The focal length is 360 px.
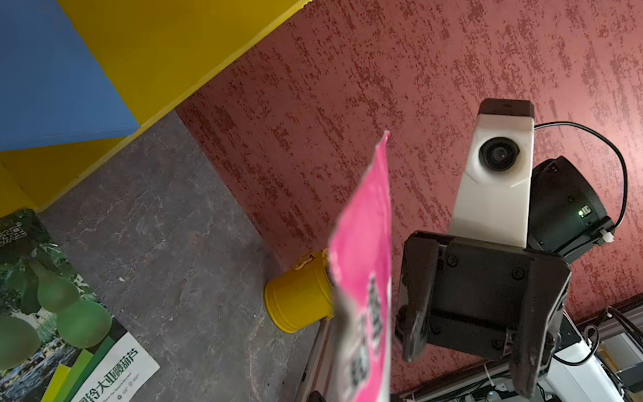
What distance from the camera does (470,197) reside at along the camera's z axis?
216 millimetres

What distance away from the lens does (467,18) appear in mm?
555

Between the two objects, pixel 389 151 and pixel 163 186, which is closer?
pixel 163 186

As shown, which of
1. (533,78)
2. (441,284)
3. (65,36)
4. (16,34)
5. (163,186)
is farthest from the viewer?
(533,78)

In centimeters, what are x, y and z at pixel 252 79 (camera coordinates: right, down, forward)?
(-10.8, -18.5, 65.3)

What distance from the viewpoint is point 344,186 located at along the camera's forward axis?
67.3 cm

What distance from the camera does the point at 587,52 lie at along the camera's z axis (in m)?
0.53

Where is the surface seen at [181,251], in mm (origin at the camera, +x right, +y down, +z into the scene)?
(-174, 63, 486)

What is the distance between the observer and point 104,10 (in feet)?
0.98

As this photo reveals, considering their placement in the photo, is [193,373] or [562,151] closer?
[193,373]

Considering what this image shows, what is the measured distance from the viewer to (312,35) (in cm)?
61.3

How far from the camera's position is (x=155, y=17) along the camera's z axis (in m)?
0.29

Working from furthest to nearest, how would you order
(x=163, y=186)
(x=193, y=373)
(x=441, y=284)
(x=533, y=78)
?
(x=533, y=78)
(x=163, y=186)
(x=193, y=373)
(x=441, y=284)

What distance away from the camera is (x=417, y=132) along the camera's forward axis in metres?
0.62

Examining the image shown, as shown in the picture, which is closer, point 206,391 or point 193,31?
point 193,31

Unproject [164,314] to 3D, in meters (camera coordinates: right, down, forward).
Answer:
(-0.171, 0.120, 0.417)

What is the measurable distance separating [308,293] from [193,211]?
0.645 ft

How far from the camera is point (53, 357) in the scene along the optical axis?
31.0 centimetres

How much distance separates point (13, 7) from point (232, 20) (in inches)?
5.08

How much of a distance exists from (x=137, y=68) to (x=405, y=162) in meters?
0.44

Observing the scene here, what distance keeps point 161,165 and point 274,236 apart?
0.26m

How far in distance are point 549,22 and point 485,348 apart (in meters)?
0.53

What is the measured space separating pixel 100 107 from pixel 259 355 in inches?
13.71
